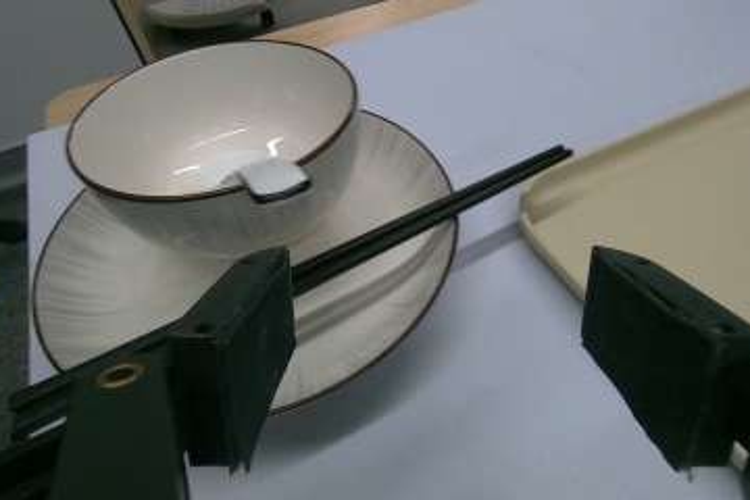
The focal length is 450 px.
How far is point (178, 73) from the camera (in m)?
0.21
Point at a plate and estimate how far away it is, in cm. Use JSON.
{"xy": [117, 286], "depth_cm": 20.8}
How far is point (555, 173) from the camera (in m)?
0.24
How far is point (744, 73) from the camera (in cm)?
30.8
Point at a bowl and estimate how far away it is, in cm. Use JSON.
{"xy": [211, 140], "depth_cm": 22.7}
